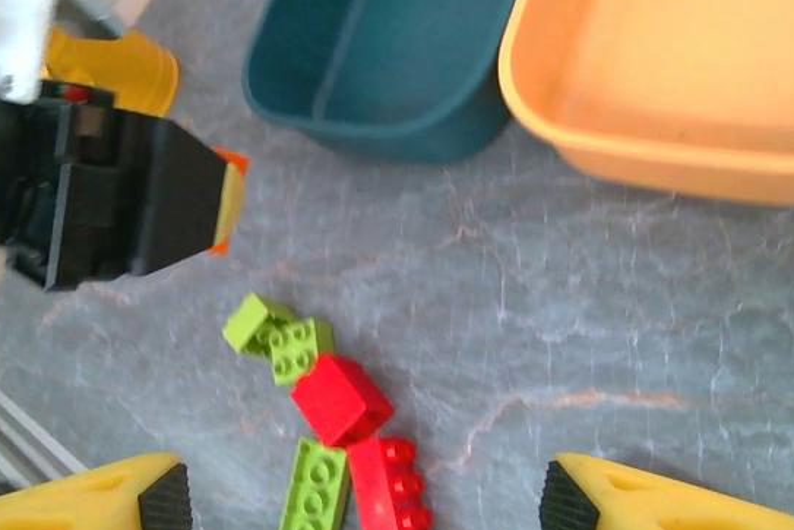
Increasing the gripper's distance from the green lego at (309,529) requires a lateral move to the right.
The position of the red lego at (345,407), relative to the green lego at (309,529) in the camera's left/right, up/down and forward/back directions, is 1 inch to the right, 3 inches up and 1 inch back.
